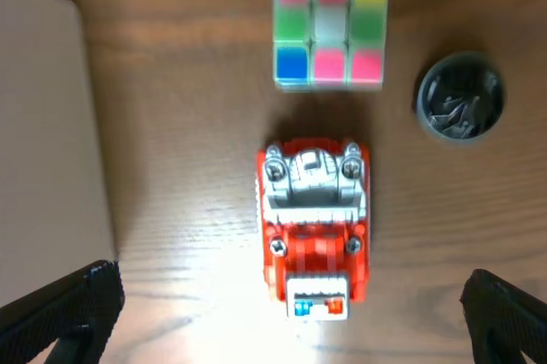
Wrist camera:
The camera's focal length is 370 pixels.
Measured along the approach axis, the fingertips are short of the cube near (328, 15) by 117 mm.
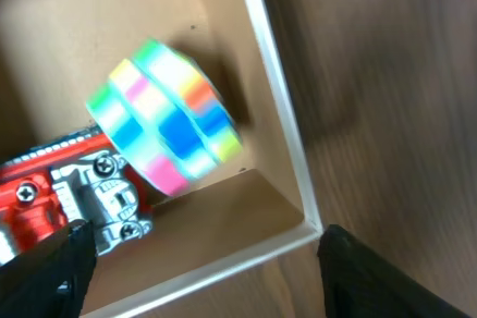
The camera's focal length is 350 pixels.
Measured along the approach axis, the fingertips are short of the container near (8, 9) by 156 mm.
